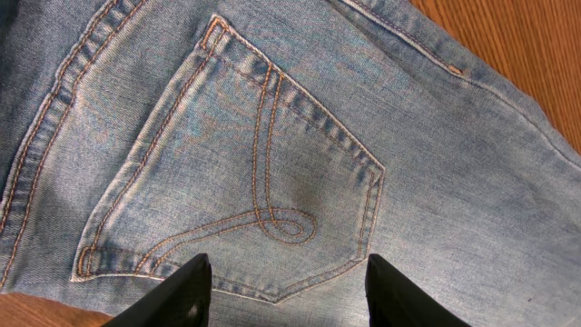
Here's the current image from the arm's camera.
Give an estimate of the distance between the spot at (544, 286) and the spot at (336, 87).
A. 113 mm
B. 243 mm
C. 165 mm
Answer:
B.
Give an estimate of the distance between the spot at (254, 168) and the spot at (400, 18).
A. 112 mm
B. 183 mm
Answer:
A.
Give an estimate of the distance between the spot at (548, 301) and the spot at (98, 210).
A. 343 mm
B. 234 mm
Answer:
A.
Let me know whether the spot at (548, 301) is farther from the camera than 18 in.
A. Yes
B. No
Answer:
B.
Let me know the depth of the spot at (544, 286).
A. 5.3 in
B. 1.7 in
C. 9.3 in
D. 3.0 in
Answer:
C.
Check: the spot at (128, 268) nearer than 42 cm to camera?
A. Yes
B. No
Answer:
A.
